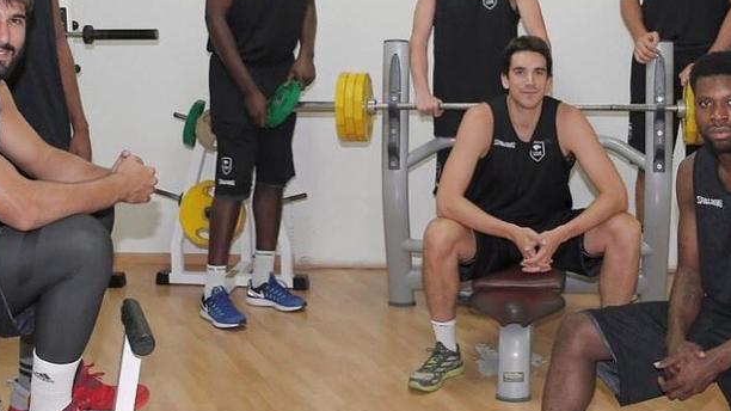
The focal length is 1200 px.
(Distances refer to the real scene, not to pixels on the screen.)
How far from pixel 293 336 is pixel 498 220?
900mm

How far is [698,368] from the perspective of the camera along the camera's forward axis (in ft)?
7.35

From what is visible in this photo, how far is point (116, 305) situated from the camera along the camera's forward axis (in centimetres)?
414

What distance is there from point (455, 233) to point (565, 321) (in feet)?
2.84

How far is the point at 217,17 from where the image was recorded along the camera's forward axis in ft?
12.8

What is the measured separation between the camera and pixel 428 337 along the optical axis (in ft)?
12.3

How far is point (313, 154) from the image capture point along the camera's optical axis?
4.70 metres

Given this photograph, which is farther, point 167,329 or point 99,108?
point 99,108

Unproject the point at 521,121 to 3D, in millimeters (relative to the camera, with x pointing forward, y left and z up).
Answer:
(3323, -428, 231)

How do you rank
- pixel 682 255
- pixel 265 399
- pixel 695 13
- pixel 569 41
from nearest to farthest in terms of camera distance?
1. pixel 682 255
2. pixel 265 399
3. pixel 695 13
4. pixel 569 41

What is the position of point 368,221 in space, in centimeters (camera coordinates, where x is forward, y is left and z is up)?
(475, -1, -6)

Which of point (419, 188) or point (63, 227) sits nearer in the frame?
point (63, 227)

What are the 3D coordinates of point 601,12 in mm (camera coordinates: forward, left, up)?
(4564, -887, 726)

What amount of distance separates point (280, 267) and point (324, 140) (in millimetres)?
521

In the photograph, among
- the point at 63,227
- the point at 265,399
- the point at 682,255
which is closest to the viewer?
the point at 63,227

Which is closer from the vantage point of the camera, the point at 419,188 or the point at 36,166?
the point at 36,166

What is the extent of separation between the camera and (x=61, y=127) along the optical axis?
2809mm

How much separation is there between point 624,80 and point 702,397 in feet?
5.67

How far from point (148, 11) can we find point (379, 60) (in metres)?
0.91

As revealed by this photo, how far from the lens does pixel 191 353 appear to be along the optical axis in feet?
11.8

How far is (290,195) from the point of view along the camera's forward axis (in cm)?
463

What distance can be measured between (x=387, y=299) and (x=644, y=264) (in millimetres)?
975

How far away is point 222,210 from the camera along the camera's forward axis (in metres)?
4.03
